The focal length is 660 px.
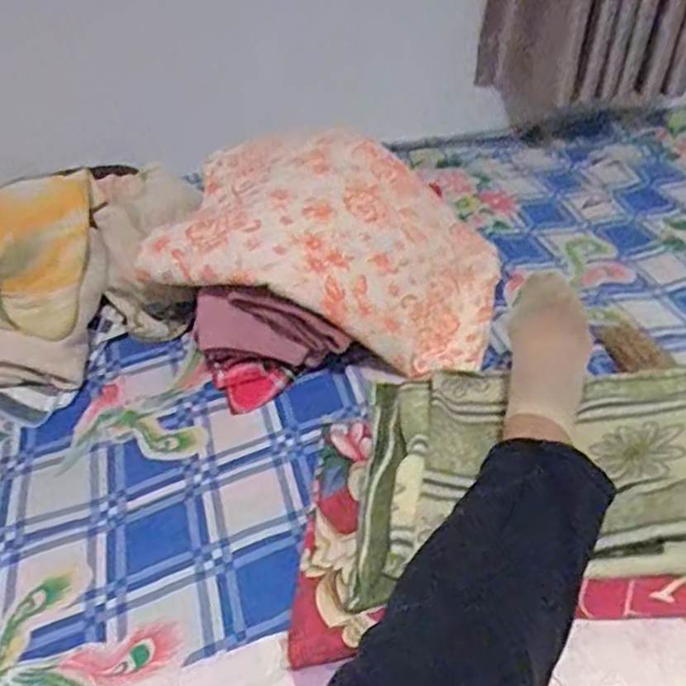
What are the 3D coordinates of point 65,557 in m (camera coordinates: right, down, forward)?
(-0.270, 0.209, 0.646)

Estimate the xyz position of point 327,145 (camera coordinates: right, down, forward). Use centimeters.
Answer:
(-2.2, -28.2, 94.8)

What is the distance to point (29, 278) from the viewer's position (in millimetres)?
791

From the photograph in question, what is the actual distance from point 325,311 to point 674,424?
402mm

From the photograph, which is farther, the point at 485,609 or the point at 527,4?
the point at 527,4

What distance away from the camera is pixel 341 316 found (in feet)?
2.64

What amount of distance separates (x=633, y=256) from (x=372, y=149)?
1.643 ft

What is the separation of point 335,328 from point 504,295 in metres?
0.34

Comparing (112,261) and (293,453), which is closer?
(293,453)

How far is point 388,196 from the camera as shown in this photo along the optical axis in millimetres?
902

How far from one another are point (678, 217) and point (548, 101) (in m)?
0.45

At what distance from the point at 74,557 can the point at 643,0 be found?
1.46 meters

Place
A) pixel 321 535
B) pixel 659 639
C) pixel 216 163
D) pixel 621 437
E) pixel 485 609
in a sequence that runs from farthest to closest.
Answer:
pixel 216 163, pixel 621 437, pixel 321 535, pixel 659 639, pixel 485 609

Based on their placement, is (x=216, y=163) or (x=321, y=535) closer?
(x=321, y=535)

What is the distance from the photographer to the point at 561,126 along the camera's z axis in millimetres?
1517

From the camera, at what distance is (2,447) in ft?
2.45

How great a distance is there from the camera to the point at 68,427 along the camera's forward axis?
0.78m

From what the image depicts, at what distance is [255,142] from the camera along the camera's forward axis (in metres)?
1.00

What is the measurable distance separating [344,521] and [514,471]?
0.598 feet

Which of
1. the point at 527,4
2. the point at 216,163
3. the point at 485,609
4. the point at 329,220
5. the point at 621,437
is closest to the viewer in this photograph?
the point at 485,609

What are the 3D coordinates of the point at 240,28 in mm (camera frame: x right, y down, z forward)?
(-128, -395, 833)

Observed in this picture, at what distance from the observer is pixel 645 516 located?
567mm

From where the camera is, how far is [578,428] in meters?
0.74
